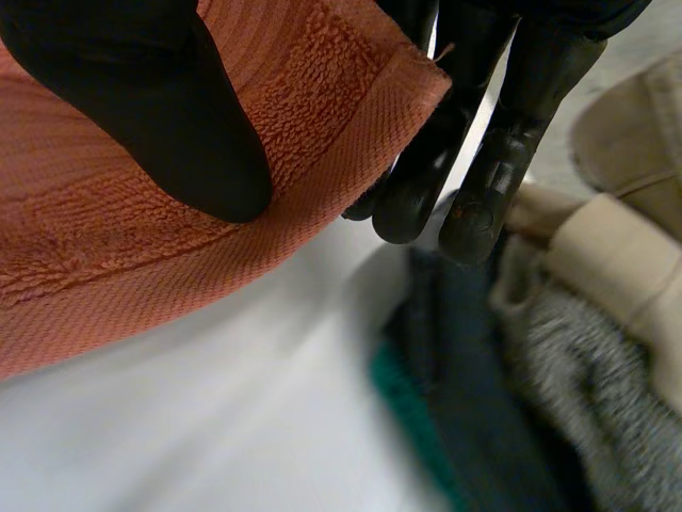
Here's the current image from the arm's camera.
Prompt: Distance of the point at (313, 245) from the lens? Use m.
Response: 0.228 m

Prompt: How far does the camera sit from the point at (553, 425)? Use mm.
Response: 152 mm

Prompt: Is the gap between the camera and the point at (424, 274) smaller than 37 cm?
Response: yes

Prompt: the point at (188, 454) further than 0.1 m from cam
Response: yes

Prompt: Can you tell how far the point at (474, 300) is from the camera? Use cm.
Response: 15.7 cm

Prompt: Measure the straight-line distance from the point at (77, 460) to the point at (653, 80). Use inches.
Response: 8.5 in

